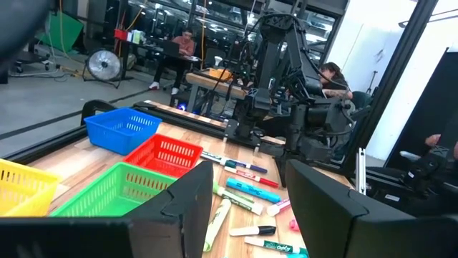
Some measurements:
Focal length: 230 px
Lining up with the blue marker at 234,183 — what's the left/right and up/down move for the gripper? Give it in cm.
left 0.3, down 22.5

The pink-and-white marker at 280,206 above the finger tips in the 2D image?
no

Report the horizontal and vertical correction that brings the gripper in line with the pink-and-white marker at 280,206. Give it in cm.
right 9.2, down 25.3

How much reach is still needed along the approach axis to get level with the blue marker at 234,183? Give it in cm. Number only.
34.1

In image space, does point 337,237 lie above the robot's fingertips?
no

